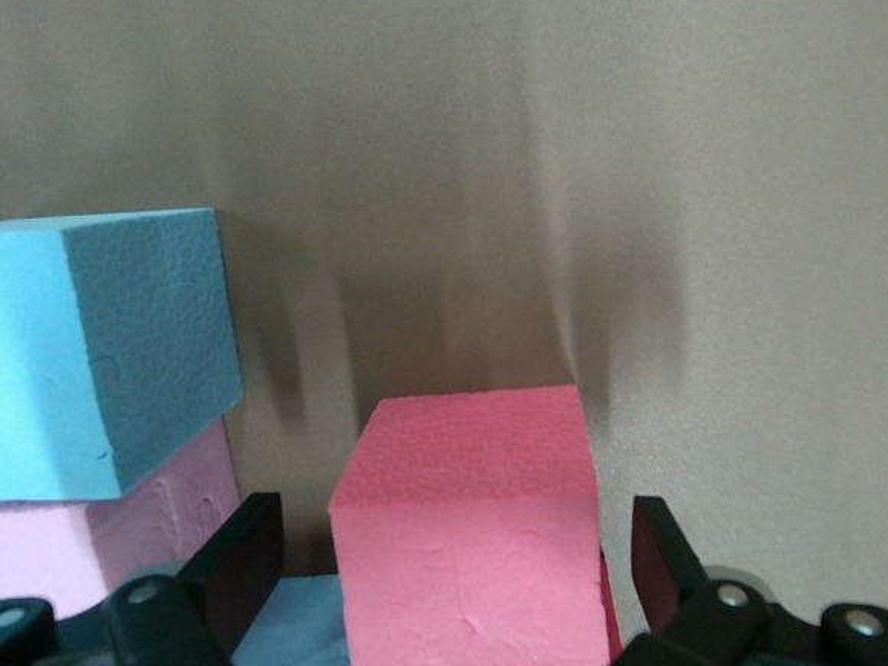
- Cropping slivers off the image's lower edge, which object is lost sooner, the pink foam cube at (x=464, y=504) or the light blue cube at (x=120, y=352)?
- The pink foam cube.
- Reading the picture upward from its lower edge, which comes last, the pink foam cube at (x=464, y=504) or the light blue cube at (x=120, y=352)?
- The light blue cube.
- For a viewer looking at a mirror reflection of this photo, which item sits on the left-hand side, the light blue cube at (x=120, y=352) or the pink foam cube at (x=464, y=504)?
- The pink foam cube.
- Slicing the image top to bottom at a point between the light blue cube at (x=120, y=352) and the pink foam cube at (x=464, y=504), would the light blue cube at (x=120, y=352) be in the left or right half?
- Left.
